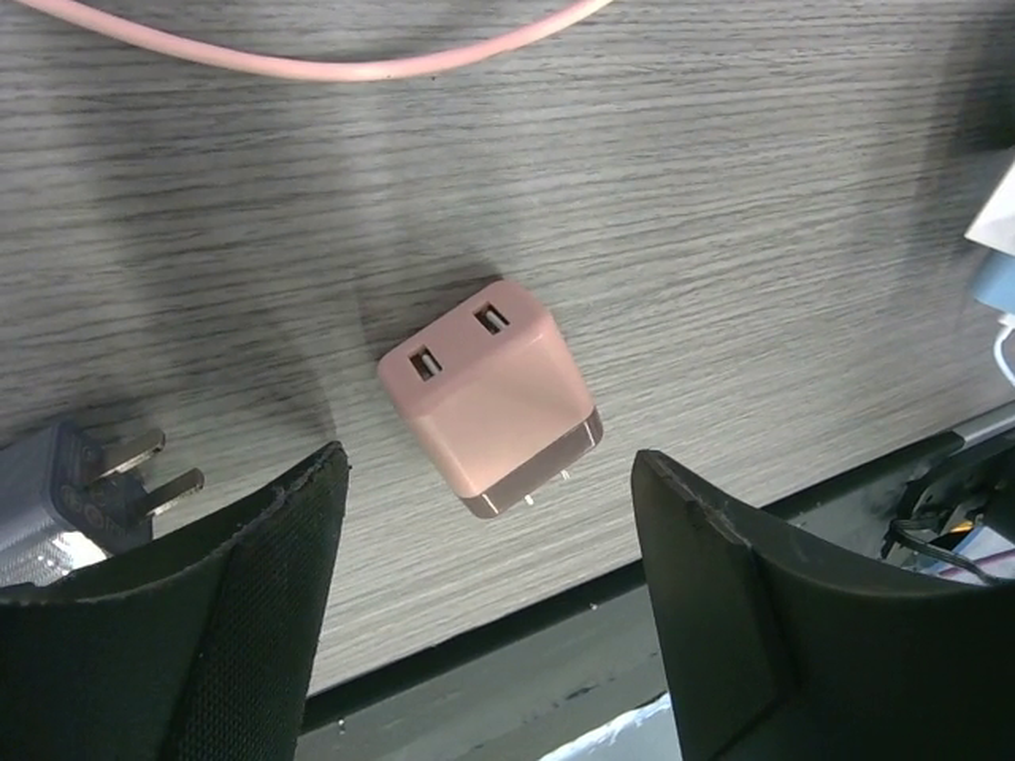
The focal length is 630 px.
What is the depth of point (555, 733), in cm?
30.2
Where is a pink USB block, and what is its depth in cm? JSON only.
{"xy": [492, 395], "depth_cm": 13.4}
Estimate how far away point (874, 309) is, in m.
0.239
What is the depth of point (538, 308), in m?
0.137
